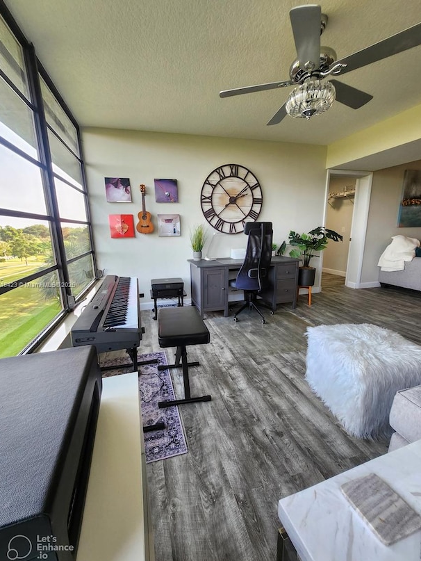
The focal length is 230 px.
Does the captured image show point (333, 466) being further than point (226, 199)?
No

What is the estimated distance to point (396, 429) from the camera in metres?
1.17

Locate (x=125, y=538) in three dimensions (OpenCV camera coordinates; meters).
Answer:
(-0.20, 0.59, 0.52)

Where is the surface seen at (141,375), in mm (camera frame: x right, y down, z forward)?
(-623, 849, 2064)

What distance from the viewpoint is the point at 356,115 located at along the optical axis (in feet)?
9.64

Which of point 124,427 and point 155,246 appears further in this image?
point 155,246

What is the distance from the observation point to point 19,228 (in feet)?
4.53

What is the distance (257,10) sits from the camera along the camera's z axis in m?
1.55

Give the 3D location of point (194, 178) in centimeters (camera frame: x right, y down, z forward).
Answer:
(-24, -154, 355)

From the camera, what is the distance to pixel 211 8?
1.52m

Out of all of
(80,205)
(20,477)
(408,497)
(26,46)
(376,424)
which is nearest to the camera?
(20,477)

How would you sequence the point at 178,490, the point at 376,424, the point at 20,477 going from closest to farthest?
the point at 20,477 → the point at 178,490 → the point at 376,424

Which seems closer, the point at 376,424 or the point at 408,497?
the point at 408,497

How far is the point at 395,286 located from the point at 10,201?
19.9ft

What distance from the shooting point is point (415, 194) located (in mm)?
4731

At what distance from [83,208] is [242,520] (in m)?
3.36

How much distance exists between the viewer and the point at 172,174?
3456 mm

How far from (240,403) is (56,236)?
194cm

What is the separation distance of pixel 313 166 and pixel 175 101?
2.64 meters

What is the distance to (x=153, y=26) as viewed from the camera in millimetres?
1624

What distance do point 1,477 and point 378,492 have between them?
0.97m

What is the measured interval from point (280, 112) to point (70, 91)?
6.67 ft

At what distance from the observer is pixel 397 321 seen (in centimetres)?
318
